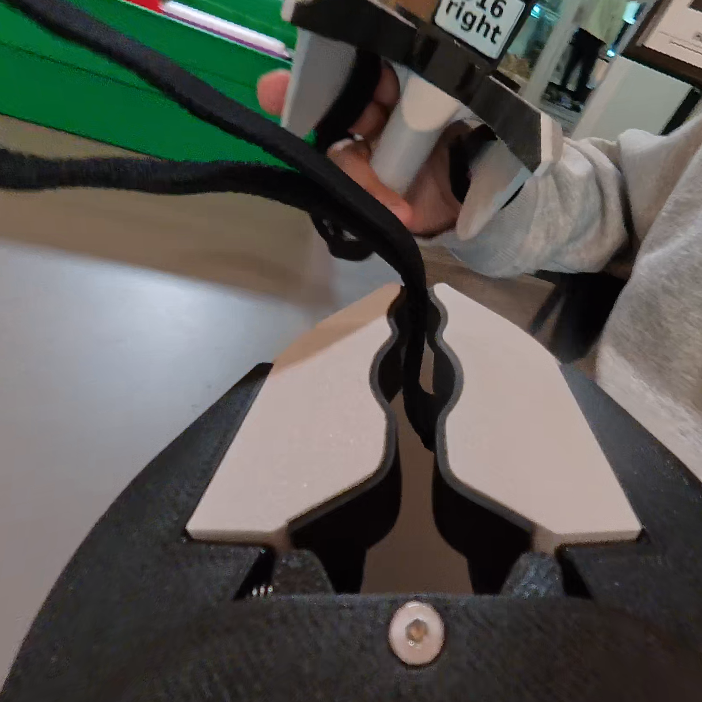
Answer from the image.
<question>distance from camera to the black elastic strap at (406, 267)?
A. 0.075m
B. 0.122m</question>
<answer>B</answer>
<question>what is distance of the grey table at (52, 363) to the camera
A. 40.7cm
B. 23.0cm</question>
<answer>B</answer>
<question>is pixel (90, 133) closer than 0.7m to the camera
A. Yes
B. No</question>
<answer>A</answer>
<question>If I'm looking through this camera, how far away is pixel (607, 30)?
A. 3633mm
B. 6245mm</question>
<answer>A</answer>
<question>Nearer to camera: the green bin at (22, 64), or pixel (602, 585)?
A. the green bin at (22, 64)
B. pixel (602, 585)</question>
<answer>B</answer>
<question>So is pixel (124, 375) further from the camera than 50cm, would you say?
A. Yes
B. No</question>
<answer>B</answer>
